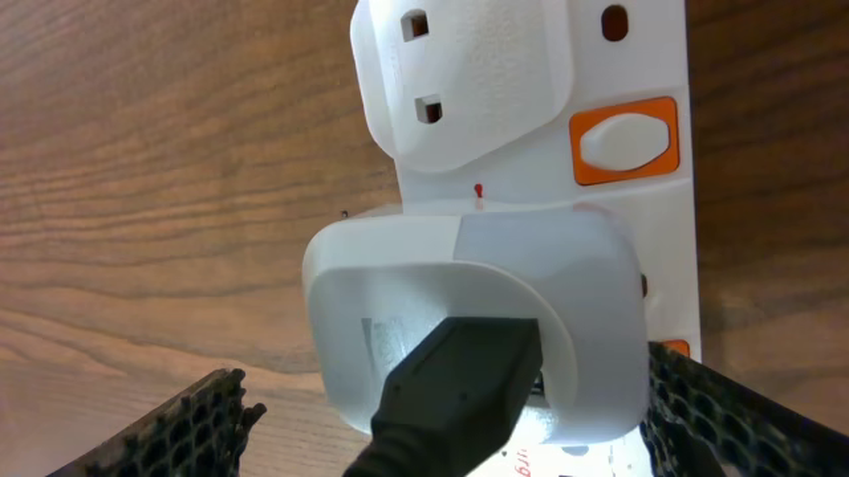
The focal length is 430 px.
**For the hand to aim right at the white adapter at 525,97, up or down according to its camera? Answer in a sentence.**
Move up in the image.

**Which way is the white adapter at 525,97, left or right of the gripper jaws? Answer in a sentence.**
That's right.

**Robot, how far forward along the gripper's axis is the white adapter at 525,97 from your fingertips in centimeters? Tell me briefly.**
Approx. 2.2 cm.

